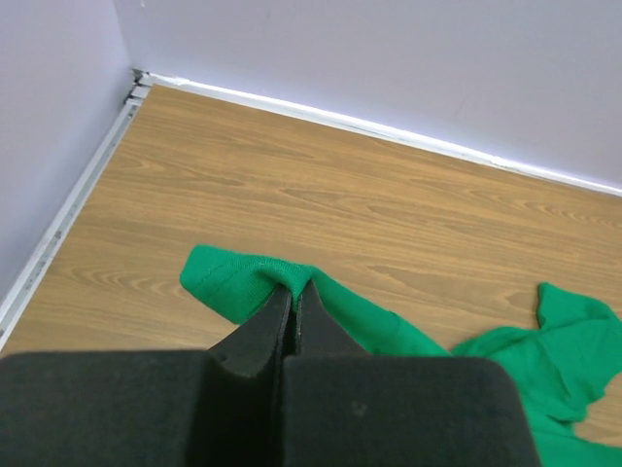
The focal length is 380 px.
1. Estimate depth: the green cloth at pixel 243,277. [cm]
14.9 cm.
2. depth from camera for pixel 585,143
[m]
0.591 m.
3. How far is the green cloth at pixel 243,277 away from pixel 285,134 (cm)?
45.9 cm.
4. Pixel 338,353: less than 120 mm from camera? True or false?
True.
